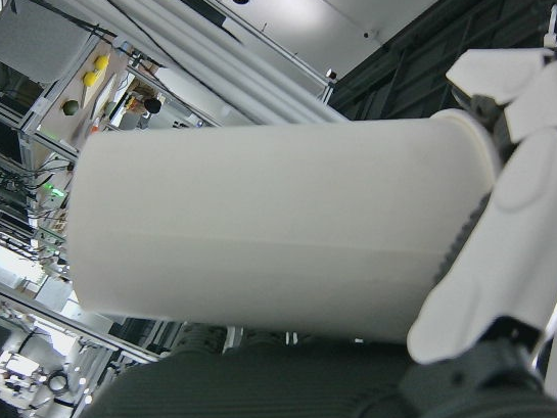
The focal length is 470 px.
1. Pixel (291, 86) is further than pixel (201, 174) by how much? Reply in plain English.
Pixel (291, 86) is more remote from the camera than pixel (201, 174) by 0.417 metres.
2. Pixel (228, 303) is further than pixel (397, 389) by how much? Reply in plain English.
Pixel (228, 303) is more remote from the camera than pixel (397, 389) by 0.042 metres.
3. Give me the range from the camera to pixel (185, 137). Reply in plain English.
In camera coordinates, pixel (185, 137) has a depth of 0.130 metres.
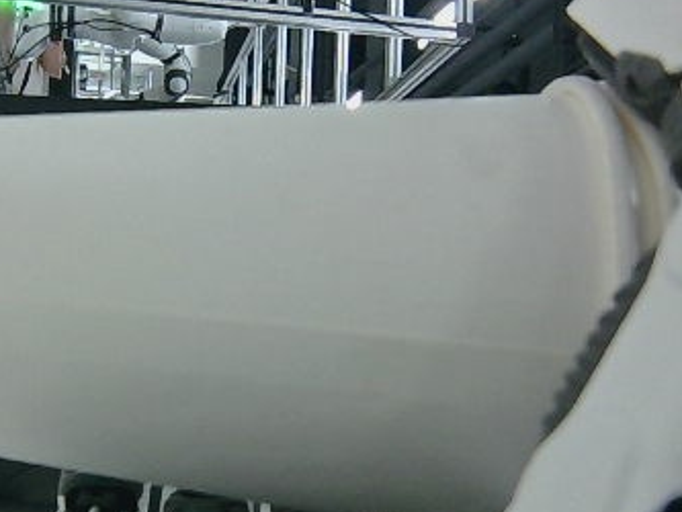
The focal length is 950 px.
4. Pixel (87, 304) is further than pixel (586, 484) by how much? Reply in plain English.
Pixel (87, 304) is more remote from the camera than pixel (586, 484) by 0.035 metres.
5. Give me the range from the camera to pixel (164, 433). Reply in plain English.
In camera coordinates, pixel (164, 433) has a depth of 0.117 metres.
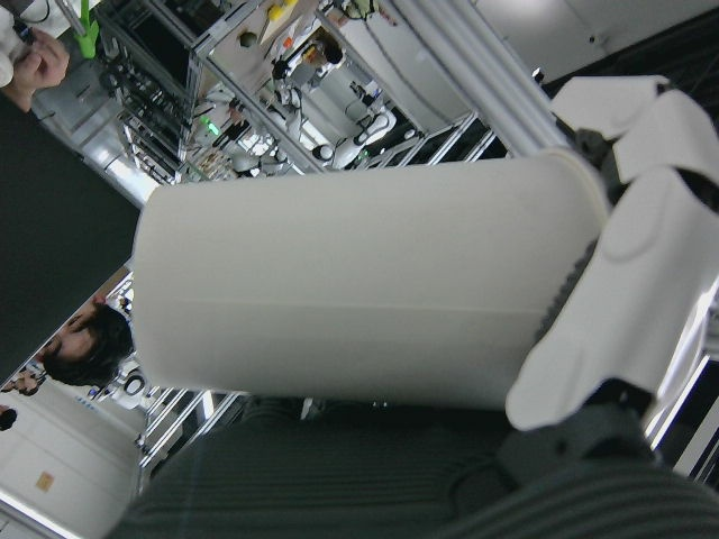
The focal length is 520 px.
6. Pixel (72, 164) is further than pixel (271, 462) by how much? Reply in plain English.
Pixel (72, 164) is more remote from the camera than pixel (271, 462) by 0.485 metres.
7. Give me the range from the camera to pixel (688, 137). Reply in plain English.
In camera coordinates, pixel (688, 137) has a depth of 0.079 metres.
